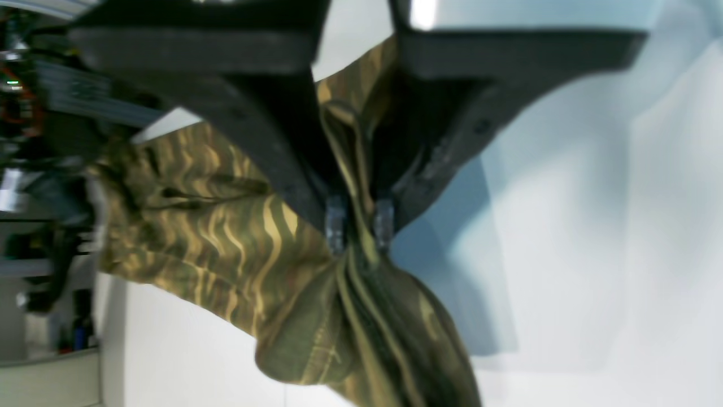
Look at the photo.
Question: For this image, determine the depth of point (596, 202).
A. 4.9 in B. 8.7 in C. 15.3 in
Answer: A

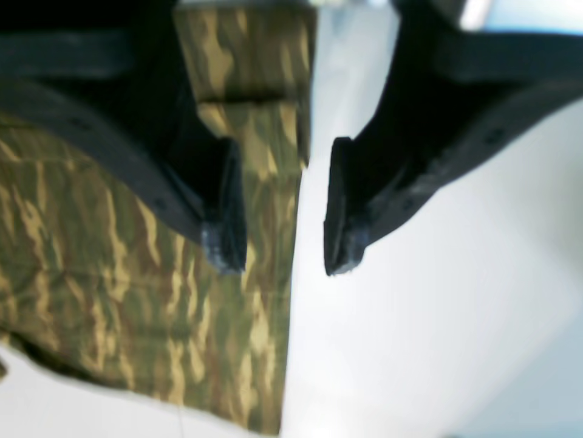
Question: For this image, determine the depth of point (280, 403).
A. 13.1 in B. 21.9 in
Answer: A

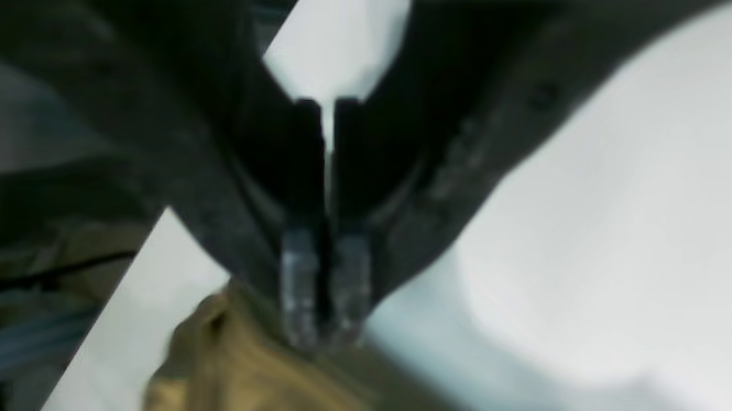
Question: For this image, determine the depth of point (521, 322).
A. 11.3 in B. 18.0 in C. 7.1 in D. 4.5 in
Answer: C

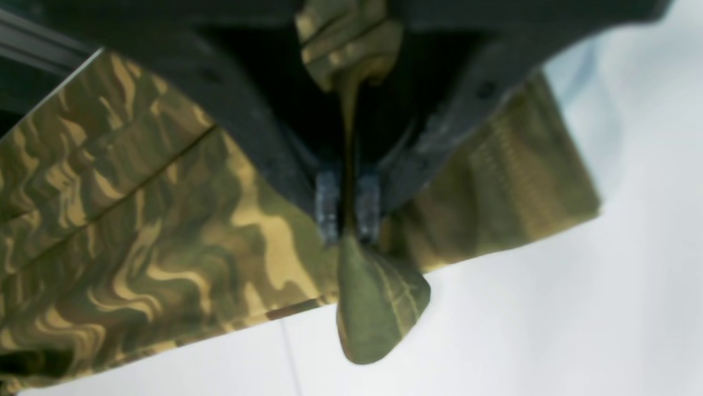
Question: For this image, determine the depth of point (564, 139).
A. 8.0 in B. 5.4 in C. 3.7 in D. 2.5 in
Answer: B

